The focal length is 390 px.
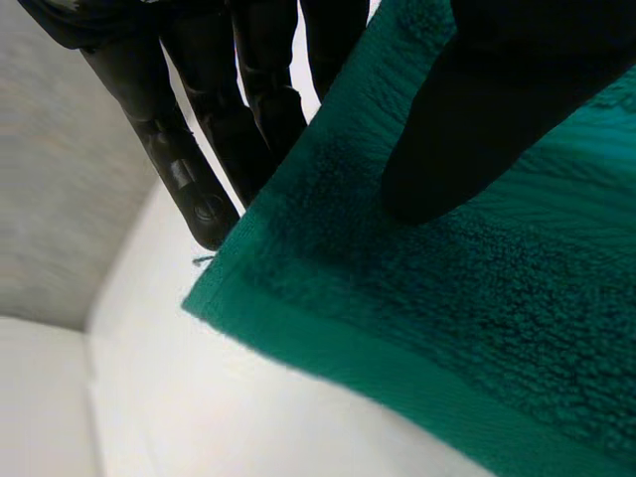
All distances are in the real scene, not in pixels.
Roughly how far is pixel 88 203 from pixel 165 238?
0.621ft

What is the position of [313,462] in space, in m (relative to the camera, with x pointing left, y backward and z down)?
(0.003, -0.204, 0.116)

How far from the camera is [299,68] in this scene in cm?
38.9

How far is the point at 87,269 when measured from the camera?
0.612 m

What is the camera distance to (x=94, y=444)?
40.3cm

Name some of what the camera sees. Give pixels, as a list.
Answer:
- towel (446,297)

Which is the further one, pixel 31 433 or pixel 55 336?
pixel 55 336

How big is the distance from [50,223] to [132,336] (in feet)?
0.825

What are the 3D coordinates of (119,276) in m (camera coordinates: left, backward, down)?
(0.300, -0.585, 0.053)

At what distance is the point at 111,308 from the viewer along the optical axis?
1.818ft

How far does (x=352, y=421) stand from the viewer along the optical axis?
0.196 metres

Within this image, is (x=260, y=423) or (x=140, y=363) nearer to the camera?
(x=260, y=423)

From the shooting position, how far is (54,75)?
1.702 ft

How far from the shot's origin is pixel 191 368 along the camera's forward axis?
1.066 feet

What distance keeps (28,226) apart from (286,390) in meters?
0.518

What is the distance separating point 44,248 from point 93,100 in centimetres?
22.9

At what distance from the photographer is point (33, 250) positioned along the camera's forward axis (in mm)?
564
